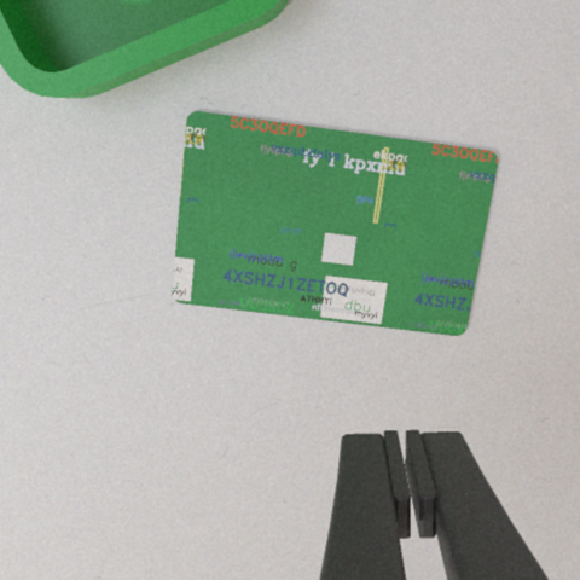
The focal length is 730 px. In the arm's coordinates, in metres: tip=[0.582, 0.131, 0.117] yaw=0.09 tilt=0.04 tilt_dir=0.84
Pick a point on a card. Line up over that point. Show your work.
Card: at (330, 224)
Where the gripper would land: (357, 287)
Error right in the image ≈ -0.007 m
Error up in the image ≈ 0.019 m
Image right, in the arm's axes = (cos(yaw), sin(yaw)) = (cos(0.09), sin(0.09)) = (0.996, 0.090)
Image up, in the arm's axes = (-sin(yaw), cos(yaw)) = (-0.090, 0.996)
Move = error right * image right + error up * image up = -0.007 * (0.996, 0.090) + 0.019 * (-0.090, 0.996) = (-0.009, 0.018) m
New position = tip + move = (0.582, 0.131) + (-0.009, 0.018) = (0.573, 0.149) m
Distance to move = sqrt((-0.009)^2 + 0.018^2) = 0.02012 m
Already lined up (within 0.02 m)? 0.02012 >= 0.02, so no
